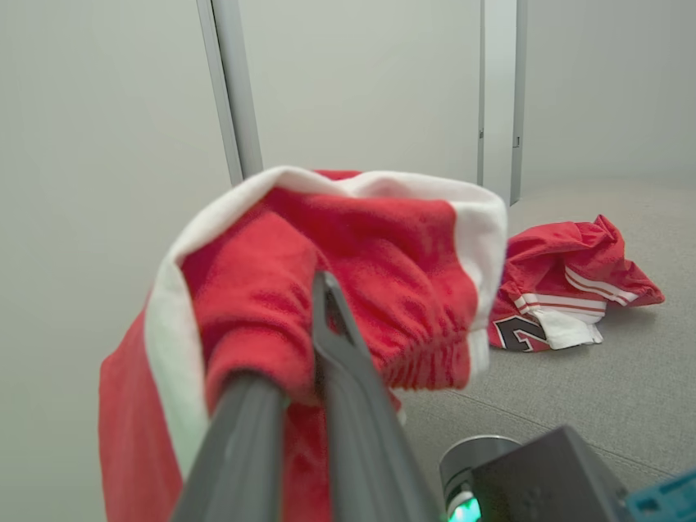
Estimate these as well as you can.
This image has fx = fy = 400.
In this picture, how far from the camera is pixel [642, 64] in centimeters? 111.2 cm.
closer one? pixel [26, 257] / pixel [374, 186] Pixel [374, 186].
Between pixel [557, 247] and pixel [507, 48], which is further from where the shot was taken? Pixel [507, 48].
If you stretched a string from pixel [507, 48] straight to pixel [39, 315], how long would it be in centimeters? 146.8 cm.
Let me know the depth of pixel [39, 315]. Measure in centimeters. 43.1 cm.
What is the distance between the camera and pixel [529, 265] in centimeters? 45.1 cm.
